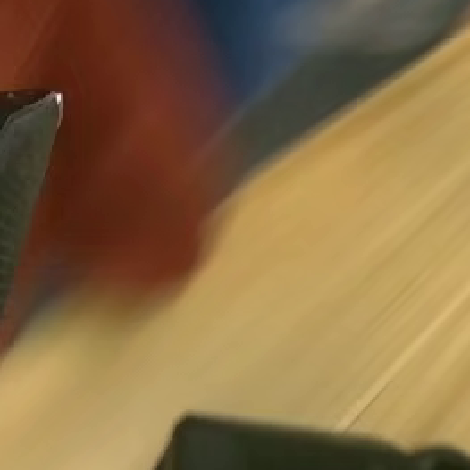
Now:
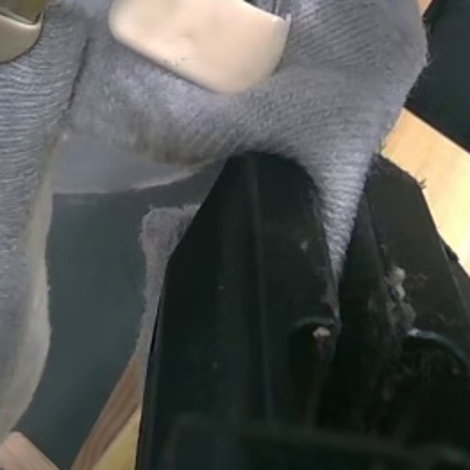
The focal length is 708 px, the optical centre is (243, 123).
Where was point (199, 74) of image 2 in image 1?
out of view
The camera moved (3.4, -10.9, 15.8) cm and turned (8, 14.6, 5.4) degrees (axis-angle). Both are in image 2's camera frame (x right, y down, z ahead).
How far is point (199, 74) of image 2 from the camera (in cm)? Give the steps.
Match in image 1: out of view, so can't triangulate
Depth by eye ≈ 8.5 cm
